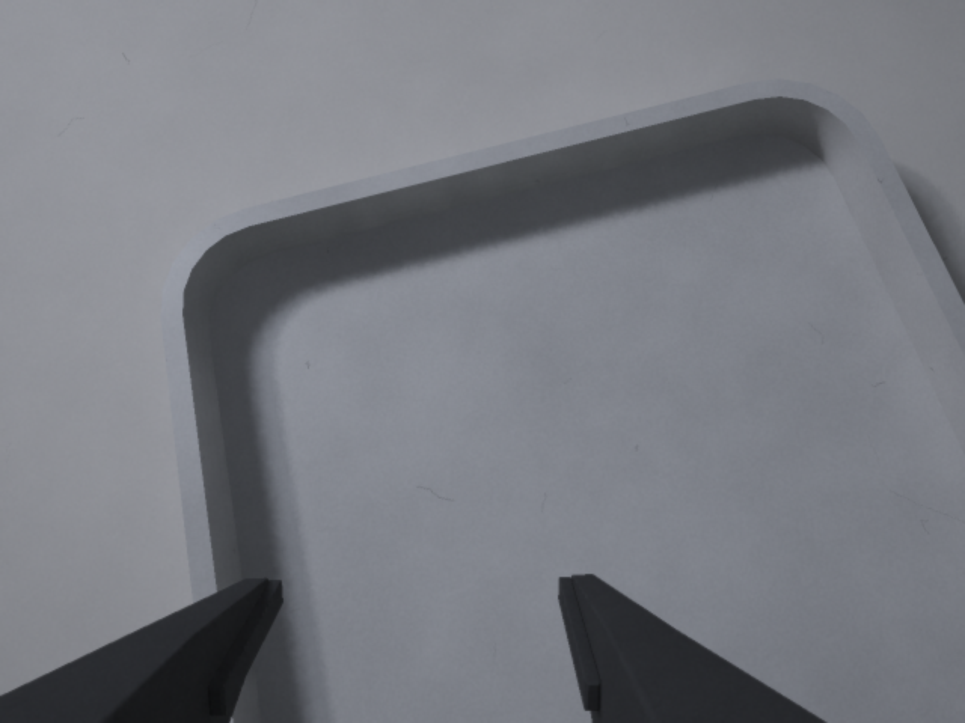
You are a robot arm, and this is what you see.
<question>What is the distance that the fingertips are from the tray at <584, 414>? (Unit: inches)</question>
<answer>2.9 in</answer>
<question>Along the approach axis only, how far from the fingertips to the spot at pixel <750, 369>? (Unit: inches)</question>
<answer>2.4 in</answer>
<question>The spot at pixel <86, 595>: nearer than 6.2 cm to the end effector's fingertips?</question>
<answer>No</answer>
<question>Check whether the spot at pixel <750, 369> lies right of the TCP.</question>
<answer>Yes</answer>
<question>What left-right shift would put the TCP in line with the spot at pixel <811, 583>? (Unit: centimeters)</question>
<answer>Right 9.1 cm</answer>
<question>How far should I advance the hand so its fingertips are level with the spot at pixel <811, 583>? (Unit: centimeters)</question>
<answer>3.5 cm</answer>
